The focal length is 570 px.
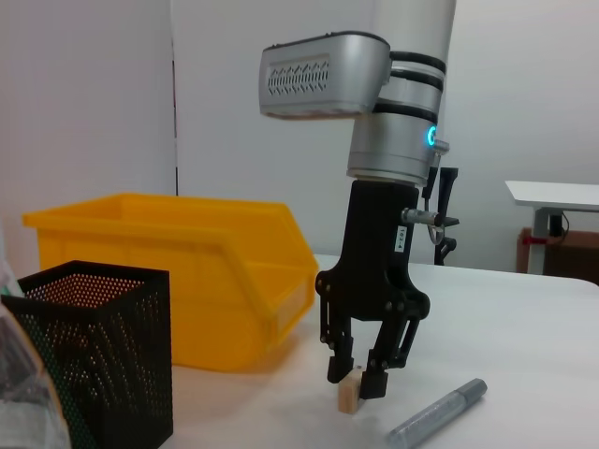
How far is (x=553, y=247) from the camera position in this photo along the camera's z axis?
2228 mm

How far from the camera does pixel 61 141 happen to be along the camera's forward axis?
0.64 metres

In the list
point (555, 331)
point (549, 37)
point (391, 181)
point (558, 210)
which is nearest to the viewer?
point (391, 181)

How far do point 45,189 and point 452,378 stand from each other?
45.6cm

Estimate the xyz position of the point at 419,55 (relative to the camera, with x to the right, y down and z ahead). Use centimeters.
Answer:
(7.4, -10.1, 33.6)

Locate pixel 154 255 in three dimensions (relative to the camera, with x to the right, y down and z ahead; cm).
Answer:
(-10.7, 2.2, 44.4)

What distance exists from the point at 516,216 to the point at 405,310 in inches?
93.06

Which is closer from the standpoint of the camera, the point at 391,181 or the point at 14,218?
the point at 391,181

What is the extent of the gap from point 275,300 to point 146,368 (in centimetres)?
13.5

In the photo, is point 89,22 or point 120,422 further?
point 89,22

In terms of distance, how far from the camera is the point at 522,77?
2410 millimetres

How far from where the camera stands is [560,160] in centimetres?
244.7

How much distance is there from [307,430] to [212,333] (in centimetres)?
11.2

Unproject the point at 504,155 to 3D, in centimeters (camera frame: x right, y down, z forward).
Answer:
(91.8, -31.1, 249.3)

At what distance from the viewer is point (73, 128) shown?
655 mm

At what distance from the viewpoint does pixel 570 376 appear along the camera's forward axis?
0.46m

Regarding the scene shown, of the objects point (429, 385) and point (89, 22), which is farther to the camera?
point (89, 22)

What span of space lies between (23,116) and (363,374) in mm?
427

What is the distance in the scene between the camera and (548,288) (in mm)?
695

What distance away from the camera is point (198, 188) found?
0.90m

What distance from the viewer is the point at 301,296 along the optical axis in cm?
50.4

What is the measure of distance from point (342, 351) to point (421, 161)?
14.4 centimetres

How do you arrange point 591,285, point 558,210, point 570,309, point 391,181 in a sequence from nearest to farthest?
1. point 391,181
2. point 570,309
3. point 591,285
4. point 558,210
